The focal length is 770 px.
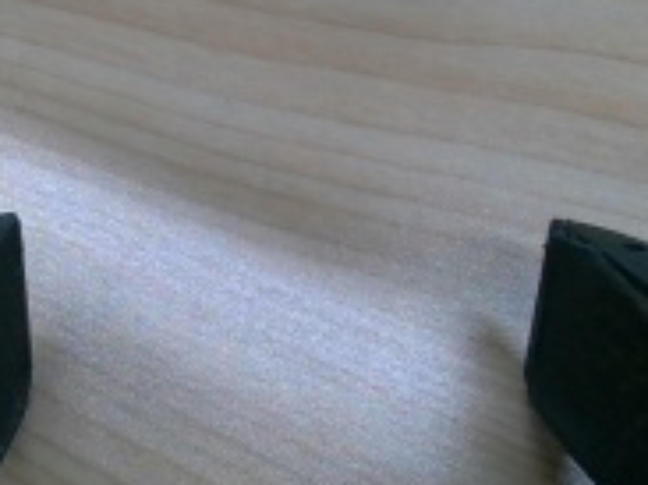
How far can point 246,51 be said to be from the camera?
0.133 metres

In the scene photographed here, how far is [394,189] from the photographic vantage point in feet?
0.405

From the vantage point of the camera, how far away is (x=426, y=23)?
0.463ft

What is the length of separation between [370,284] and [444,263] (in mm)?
12

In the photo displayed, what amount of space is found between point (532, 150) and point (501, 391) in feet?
0.137

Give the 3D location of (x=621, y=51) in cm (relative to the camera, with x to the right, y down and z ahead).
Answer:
(5.1, -3.4, 14.3)

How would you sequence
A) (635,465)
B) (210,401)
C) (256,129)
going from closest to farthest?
(635,465)
(210,401)
(256,129)

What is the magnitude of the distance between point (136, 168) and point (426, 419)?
0.189ft

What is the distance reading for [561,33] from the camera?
14.4 centimetres

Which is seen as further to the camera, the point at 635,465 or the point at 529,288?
the point at 529,288

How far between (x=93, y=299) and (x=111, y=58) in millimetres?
45

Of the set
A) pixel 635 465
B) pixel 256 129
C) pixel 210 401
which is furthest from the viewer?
pixel 256 129

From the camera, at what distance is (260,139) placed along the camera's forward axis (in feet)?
0.409

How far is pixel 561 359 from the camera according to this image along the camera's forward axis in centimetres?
9.0

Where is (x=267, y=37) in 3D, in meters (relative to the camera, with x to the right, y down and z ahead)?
(-0.010, -0.036, 0.135)

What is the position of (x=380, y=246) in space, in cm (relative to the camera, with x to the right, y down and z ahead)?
(0.8, 0.1, 11.8)

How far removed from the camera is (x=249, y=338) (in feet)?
0.357

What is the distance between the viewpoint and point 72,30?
131 millimetres

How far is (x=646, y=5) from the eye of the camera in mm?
149

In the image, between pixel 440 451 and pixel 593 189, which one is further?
pixel 593 189

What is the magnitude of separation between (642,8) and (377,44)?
50mm

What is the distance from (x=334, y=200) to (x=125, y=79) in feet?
0.135

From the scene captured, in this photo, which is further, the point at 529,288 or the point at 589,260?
the point at 529,288
